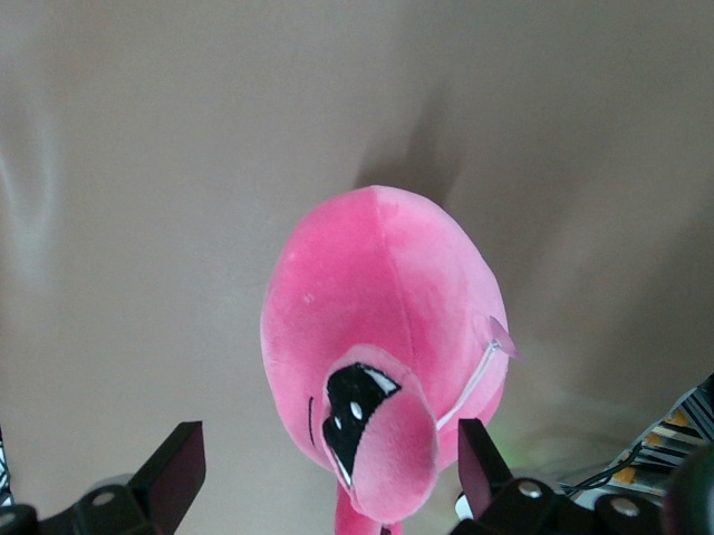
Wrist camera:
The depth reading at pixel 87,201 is 0.59 m.
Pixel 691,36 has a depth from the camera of 0.48 m.
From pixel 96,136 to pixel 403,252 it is 0.52 m.
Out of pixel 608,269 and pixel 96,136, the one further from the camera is pixel 608,269.
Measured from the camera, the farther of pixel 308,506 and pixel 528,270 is pixel 308,506.
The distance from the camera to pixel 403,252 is 0.21 m.
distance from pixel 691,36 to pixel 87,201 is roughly 0.77 m
